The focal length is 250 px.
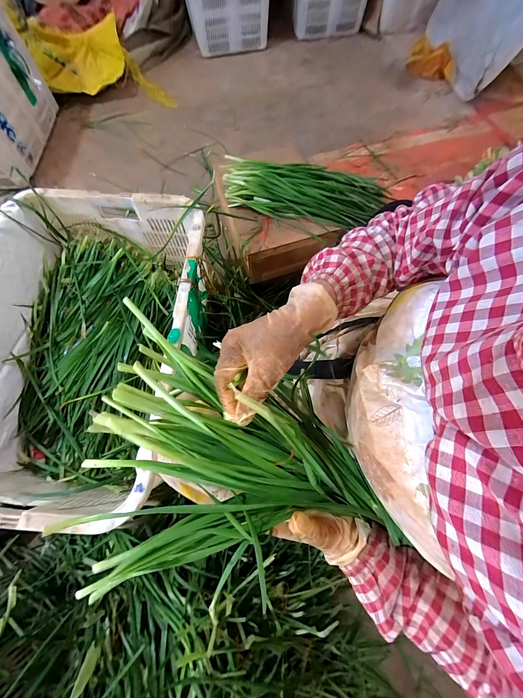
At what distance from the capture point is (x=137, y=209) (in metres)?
0.605

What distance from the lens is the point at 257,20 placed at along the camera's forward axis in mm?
1346

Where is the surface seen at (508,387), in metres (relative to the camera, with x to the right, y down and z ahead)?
(0.117, 0.018, 0.118)

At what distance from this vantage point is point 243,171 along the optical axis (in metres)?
0.629

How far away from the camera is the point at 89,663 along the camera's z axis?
32.7 cm

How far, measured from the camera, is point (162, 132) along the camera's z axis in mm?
1162

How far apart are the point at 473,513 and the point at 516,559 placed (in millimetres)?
23

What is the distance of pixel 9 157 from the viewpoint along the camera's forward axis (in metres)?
0.974

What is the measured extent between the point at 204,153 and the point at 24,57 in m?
0.770

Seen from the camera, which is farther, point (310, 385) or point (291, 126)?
point (291, 126)

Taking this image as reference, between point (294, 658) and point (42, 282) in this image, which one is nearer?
point (294, 658)

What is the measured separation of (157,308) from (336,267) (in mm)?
554

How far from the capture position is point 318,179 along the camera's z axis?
64.5 cm

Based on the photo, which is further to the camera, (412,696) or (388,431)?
(412,696)

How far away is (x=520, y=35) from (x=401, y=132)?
1.702ft

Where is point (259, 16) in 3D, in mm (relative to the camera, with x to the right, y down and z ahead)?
(-10, -1789, 1336)

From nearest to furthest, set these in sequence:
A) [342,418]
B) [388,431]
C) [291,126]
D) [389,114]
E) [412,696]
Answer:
[388,431], [342,418], [412,696], [291,126], [389,114]

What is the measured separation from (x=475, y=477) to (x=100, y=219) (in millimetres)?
846

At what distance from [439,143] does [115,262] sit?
4.776 ft

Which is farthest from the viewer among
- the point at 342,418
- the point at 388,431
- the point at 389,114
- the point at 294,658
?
the point at 389,114

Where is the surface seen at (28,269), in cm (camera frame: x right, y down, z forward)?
(-58.2, -19.7, 62.0)

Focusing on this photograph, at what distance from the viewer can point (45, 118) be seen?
113.6cm

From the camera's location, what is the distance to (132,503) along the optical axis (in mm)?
372
